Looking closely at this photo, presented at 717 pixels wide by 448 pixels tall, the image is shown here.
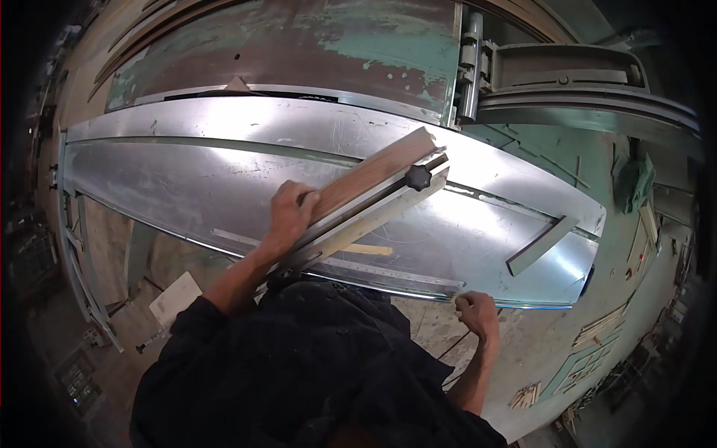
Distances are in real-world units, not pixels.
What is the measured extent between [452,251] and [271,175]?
17.69 inches

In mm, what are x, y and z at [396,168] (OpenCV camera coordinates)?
(75, -111, 457)

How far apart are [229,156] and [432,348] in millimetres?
1916

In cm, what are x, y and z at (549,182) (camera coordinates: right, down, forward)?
(51.1, -10.9, 45.7)

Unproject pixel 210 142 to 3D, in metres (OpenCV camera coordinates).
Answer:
(-0.377, -0.203, 0.470)

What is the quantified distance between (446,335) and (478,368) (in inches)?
58.16

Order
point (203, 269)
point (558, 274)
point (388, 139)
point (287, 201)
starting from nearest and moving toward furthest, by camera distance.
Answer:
point (287, 201), point (388, 139), point (558, 274), point (203, 269)

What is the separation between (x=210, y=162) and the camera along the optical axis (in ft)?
1.562

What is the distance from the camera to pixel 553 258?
1.596 feet

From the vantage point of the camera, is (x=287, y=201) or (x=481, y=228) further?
(x=481, y=228)

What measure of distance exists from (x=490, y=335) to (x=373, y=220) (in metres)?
0.355

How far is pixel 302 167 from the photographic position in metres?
0.476

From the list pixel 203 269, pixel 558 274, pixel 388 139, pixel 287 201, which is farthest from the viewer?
pixel 203 269

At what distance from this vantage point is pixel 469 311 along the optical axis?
43.0cm

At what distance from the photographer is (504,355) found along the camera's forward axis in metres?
1.643

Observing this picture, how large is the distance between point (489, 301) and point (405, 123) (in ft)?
1.389

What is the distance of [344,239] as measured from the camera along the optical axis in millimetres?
505

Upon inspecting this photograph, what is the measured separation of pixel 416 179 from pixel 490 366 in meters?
0.415

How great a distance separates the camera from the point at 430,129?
0.449m

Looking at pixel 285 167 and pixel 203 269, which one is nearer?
pixel 285 167

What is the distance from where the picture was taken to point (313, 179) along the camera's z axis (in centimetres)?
47.7

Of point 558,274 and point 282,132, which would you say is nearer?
point 282,132

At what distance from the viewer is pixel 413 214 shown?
49.0 cm
